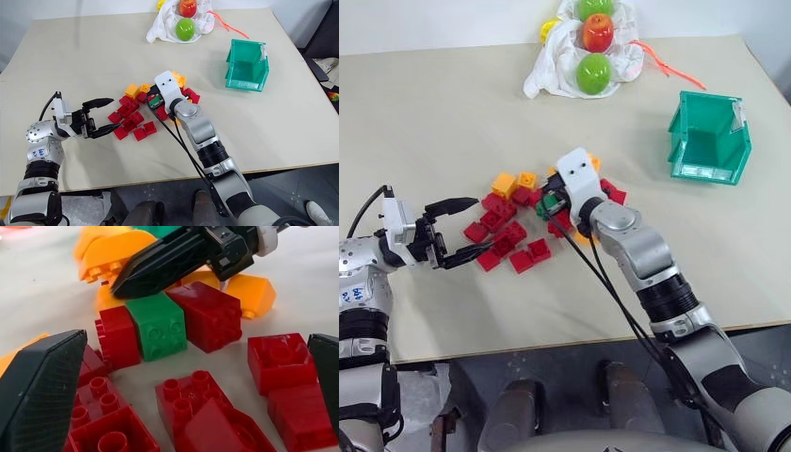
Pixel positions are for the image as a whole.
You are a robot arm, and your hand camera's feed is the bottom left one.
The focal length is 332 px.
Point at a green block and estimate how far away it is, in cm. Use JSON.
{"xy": [160, 326], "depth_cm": 20.4}
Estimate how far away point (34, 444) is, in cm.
6.6
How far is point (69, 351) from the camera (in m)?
0.087
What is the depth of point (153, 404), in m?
0.181
